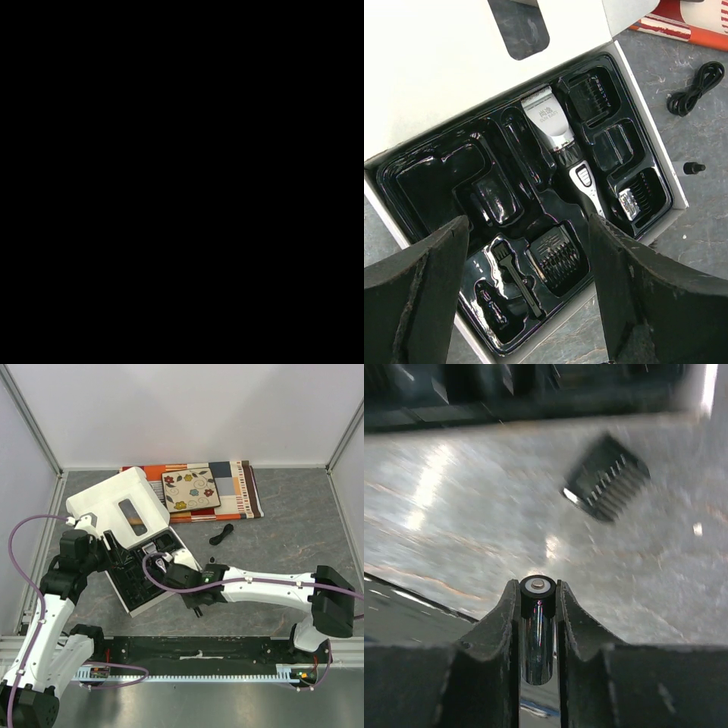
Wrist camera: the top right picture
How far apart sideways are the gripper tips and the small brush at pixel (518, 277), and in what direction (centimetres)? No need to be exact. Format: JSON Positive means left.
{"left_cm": 1}
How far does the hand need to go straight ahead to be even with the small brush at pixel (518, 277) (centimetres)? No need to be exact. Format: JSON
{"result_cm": 2}
